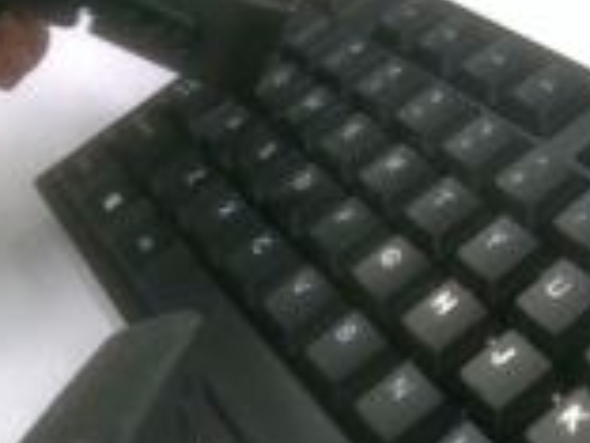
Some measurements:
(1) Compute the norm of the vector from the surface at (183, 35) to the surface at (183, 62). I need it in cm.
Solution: 0.7
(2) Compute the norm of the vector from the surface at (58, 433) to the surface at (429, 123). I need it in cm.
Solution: 15.1
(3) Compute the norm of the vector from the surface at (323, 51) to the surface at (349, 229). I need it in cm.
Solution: 7.5
